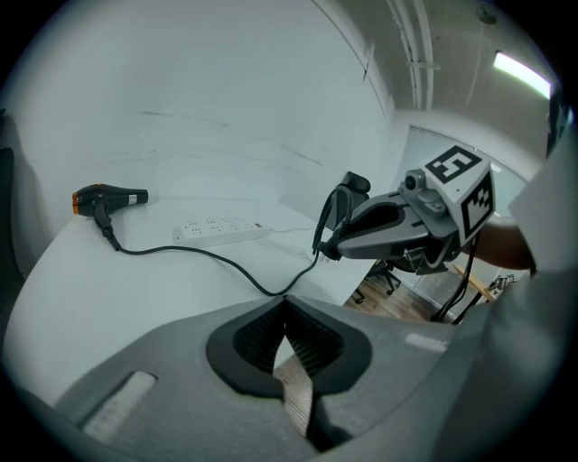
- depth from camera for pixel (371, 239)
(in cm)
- approx. 13.4 centimeters
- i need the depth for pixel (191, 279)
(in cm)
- approx. 18.5 centimeters
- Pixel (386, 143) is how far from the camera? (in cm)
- approx. 170.9 centimeters
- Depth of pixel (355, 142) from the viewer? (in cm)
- approx. 109.2 centimeters
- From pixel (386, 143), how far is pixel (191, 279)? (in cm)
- approx. 275.9 centimeters
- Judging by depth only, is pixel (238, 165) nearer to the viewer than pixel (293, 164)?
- yes
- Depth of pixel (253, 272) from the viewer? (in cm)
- approx. 24.5 centimeters
